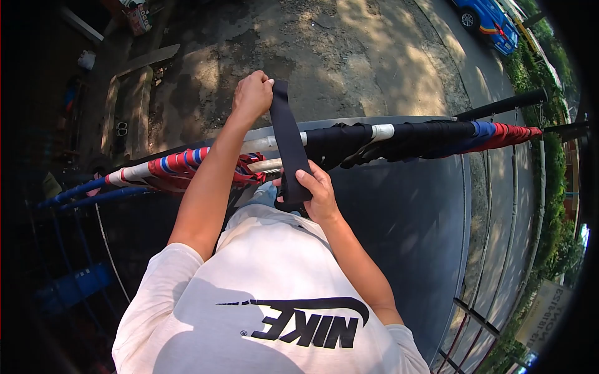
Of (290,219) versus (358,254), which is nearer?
(358,254)

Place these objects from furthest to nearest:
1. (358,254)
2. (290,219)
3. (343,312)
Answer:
1. (290,219)
2. (358,254)
3. (343,312)

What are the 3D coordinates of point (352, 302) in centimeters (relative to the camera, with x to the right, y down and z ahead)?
(7.4, 17.7, 23.1)

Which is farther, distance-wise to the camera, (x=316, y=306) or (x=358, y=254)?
(x=358, y=254)

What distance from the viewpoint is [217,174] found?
11.42 inches

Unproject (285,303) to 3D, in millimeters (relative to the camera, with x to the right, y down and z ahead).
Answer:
(-20, 144, 192)

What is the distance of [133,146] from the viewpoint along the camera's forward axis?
85.54 inches

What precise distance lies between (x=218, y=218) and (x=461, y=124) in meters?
0.67

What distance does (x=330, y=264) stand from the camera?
32.1 centimetres

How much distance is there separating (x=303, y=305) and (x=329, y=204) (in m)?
0.18

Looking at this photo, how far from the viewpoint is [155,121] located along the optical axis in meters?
2.37

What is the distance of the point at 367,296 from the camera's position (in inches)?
12.82

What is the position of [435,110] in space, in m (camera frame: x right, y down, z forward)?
(2.408, -1.281, 2.672)

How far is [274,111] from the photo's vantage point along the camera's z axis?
0.37 metres

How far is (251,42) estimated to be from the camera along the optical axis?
2.40 meters

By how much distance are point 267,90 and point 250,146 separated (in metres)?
0.12

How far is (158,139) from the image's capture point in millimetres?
2311

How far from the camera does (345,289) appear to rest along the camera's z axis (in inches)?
10.54

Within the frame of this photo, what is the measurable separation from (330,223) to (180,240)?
275 millimetres

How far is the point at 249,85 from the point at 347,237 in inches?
13.57

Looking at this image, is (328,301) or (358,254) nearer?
(328,301)

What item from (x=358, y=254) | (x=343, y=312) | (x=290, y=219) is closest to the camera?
(x=343, y=312)

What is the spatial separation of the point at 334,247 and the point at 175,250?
29.1cm
